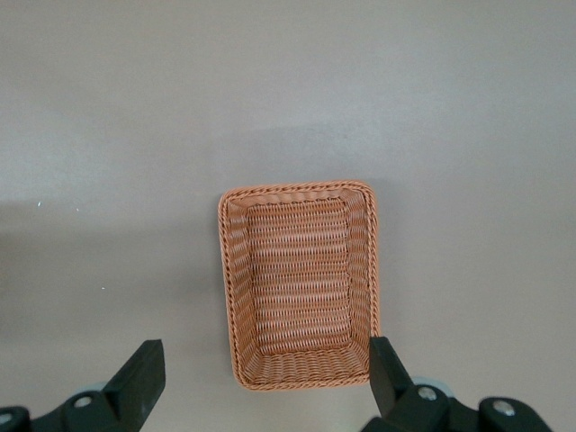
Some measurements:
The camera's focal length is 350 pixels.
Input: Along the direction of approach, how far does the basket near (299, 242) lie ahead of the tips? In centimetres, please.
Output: About 43.3 centimetres along the axis.
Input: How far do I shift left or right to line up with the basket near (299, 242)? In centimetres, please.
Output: Maybe 3.0 centimetres right.
